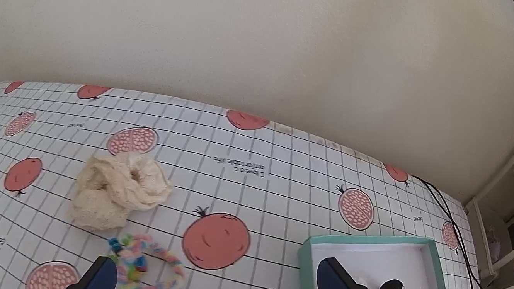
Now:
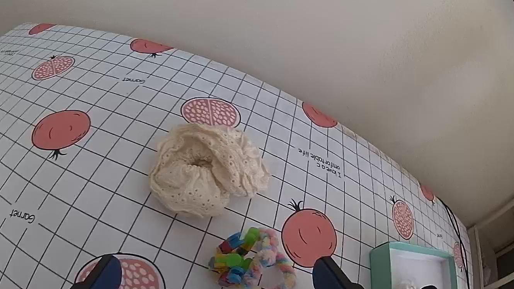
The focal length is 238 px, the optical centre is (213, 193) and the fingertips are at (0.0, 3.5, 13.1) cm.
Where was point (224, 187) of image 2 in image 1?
[118, 204]
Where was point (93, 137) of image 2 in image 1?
[43, 177]
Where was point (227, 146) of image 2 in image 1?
[114, 170]
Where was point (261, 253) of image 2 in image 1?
[120, 253]
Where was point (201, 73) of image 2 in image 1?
[130, 106]
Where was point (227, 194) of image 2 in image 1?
[126, 209]
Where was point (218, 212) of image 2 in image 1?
[117, 224]
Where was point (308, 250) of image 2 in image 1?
[212, 253]
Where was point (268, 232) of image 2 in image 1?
[140, 236]
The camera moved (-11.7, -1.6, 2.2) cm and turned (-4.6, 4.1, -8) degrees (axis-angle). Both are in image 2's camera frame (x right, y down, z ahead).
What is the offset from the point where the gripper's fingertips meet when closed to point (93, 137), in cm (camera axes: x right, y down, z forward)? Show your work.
In image 1: (43, 177)
Lens distortion: too large to triangulate
Depth by eye ≈ 21.6 cm
Right of the camera ≈ -12.3 cm
Down from the camera ≈ -5.7 cm
From the fingertips = (right, down, depth) − fingertips = (-12.3, -5.7, 21.6) − (0.0, 3.5, 13.1) = (-12.3, -9.2, 8.5) cm
Between the fingers? no
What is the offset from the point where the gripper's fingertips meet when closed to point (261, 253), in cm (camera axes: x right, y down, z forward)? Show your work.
In image 1: (120, 253)
Lens distortion: small
Without the rotation = (120, 253) rotated by (4.6, -4.1, 8) degrees = (95, 220)
Disparity in x = 95 − 261 = -166 px
Pixels from centre = 95 − 213 = -118 px
Depth = (focal length × move right − pixels from centre × move ahead) / disparity = (238 × (-11.7) − (-118) × 2.2) / (-166) = (-2784.6 − (-259.6)) / (-166) = -2525 / (-166) = 15.2 cm
Right of the camera ≈ 3.2 cm
Down from the camera ≈ 4.0 cm
From the fingertips = (right, down, depth) − fingertips = (3.2, 4.0, 15.2) − (0.0, 3.5, 13.1) = (3.2, 0.5, 2.1) cm
Between the fingers? no
